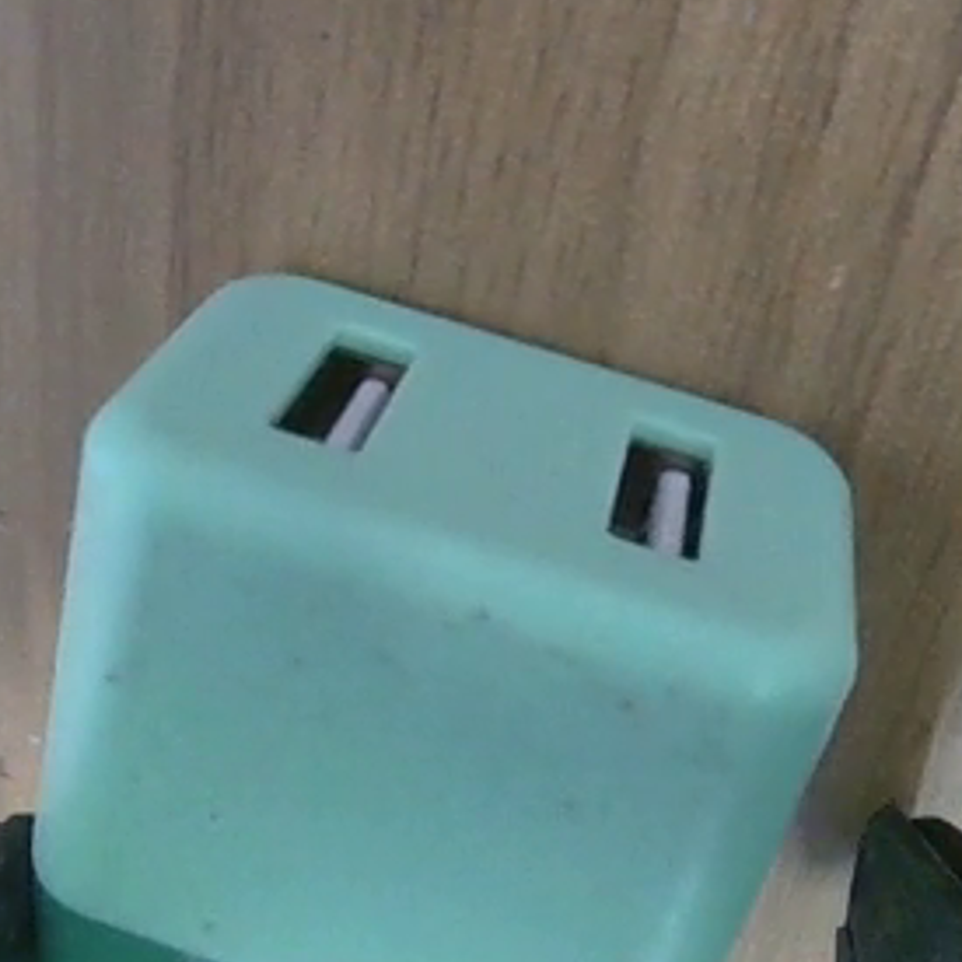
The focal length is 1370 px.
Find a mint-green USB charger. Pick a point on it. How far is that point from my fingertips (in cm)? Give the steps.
Where the fingertips would meet: pixel (460, 896), depth ≈ 9.6 cm
Mint-green USB charger: pixel (453, 683), depth ≈ 6.7 cm
Ahead = object depth - fingertip depth = 6.7 - 9.6 = -2.9 cm
Right of the fingertips ≈ 0.0 cm
Down from the fingertips ≈ -2.0 cm
Total distance = sqrt(ahead^2 + right^2 + down^2) = sqrt((-2.9)^2 + 0.0^2 + (-2.0)^2) = 3.5 cm
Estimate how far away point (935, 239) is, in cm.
7.6
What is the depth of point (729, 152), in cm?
7.7
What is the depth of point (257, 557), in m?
0.066
